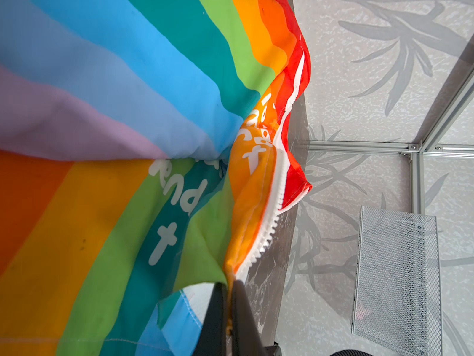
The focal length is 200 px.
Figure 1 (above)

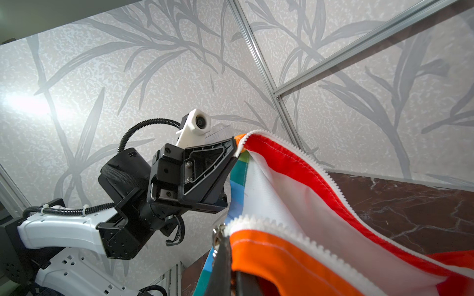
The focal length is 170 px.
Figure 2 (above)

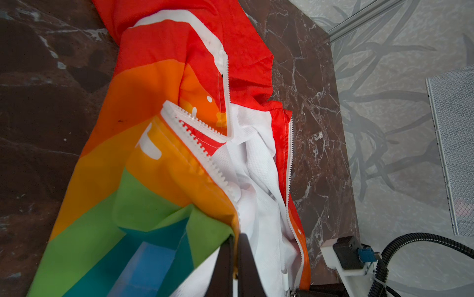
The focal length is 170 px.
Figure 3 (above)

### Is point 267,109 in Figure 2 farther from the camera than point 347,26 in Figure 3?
Yes

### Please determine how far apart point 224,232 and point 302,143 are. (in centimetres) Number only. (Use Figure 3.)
34.4

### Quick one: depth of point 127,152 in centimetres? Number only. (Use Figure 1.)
11.1

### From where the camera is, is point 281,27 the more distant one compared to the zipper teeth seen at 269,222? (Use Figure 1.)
Yes

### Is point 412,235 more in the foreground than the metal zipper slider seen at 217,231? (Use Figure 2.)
No

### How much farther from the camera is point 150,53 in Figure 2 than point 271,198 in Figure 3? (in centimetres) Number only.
40.7

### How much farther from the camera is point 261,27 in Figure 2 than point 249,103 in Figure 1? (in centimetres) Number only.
51.0

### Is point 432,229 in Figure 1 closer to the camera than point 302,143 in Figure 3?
No

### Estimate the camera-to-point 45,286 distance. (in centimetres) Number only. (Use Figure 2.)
29.7

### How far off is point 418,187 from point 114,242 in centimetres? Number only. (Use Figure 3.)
72.7

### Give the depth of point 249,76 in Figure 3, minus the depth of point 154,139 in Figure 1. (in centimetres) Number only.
17.0

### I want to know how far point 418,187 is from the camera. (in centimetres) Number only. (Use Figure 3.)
48.7

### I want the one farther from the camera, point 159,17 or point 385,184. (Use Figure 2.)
point 159,17

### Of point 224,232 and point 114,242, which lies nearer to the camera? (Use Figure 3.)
point 224,232

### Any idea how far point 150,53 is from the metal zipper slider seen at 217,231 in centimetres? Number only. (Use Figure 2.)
76.1

